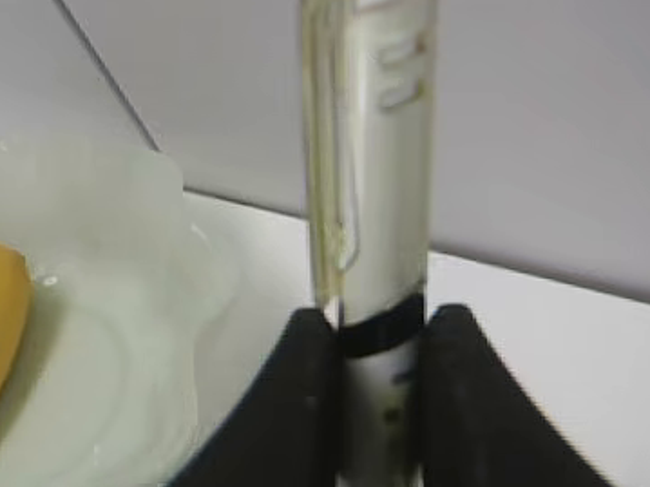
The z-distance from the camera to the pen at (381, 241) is 10.2 centimetres.
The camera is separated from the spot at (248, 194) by 43.4 centimetres.
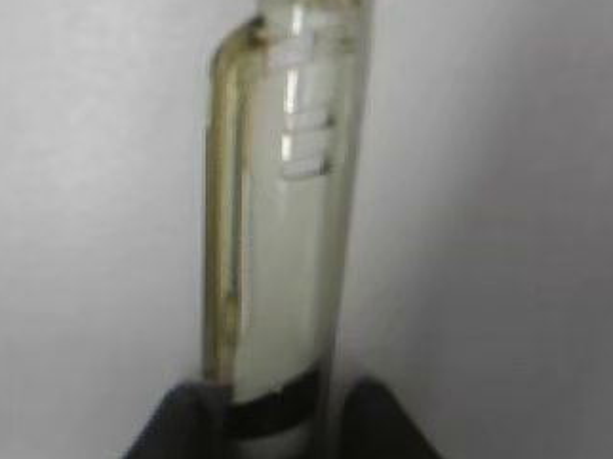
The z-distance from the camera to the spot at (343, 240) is 10.5 centimetres.
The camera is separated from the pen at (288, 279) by 10.1 centimetres.
